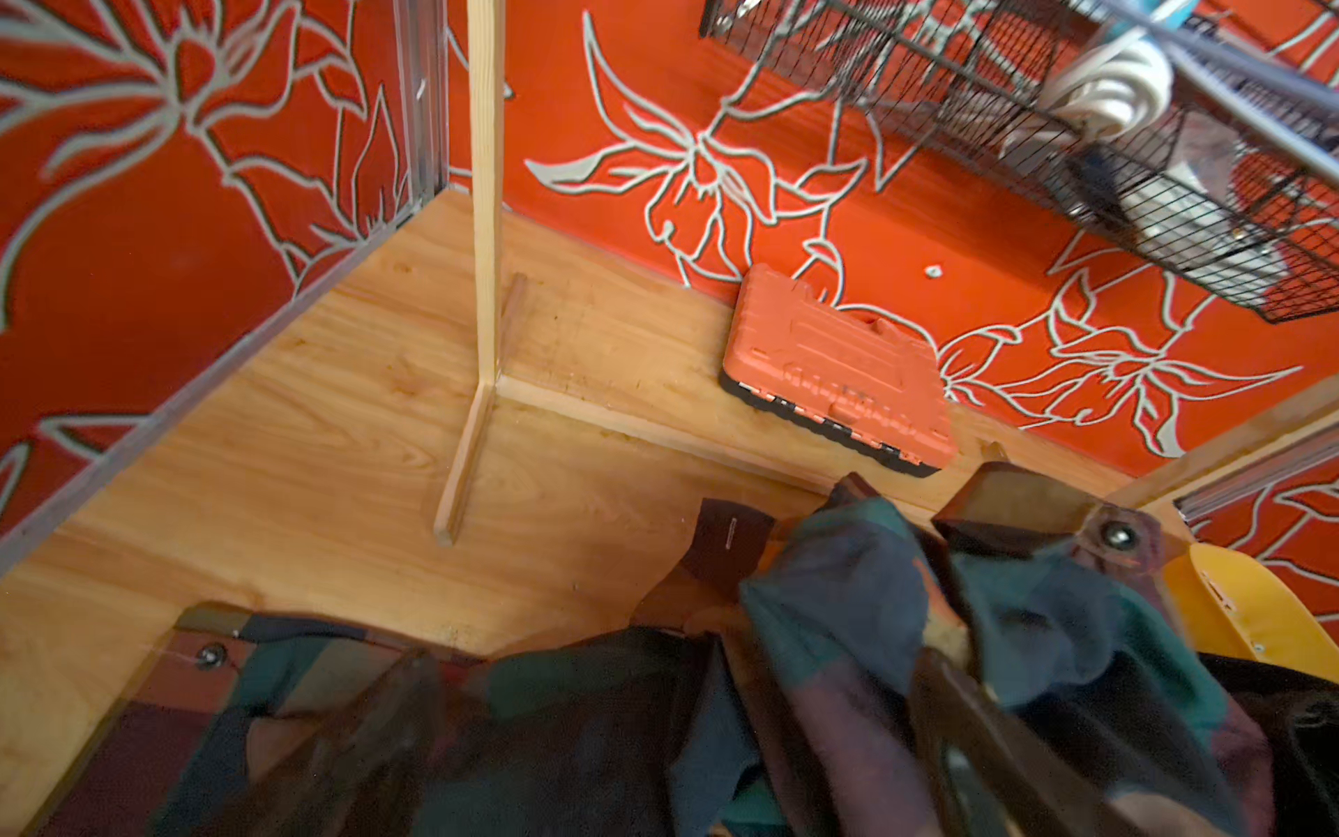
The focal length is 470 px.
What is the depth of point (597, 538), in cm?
36.9
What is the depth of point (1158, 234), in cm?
37.1
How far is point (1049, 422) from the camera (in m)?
0.704
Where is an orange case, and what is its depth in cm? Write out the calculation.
Pixel: (844, 376)
Endpoints: (733, 322), (949, 420)
Size in pixels = √((949 - 733)² + (420 - 322)²) = 237 px
Real size ≈ 26.4 cm
Depth = focal length · real size / size in pixels = 470 · 26.4 / 237 = 52.4 cm
